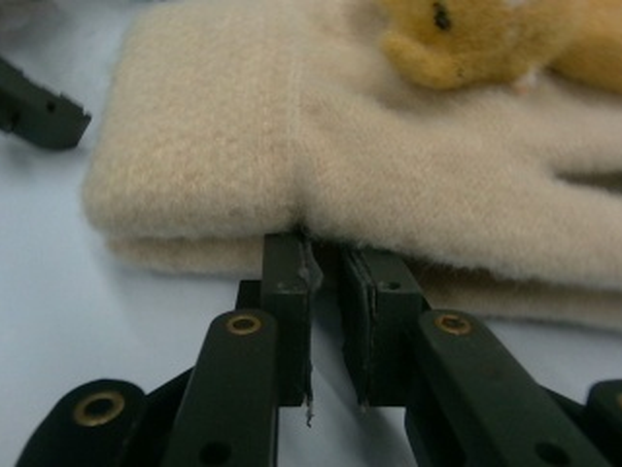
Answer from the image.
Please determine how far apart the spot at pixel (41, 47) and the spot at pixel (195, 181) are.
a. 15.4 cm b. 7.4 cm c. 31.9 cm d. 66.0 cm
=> a
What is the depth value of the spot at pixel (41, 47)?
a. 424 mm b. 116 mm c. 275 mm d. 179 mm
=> d
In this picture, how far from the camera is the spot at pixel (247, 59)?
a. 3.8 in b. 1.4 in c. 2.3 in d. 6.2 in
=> a
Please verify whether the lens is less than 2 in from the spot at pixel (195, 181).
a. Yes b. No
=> b
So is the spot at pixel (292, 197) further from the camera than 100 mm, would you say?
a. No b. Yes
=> a
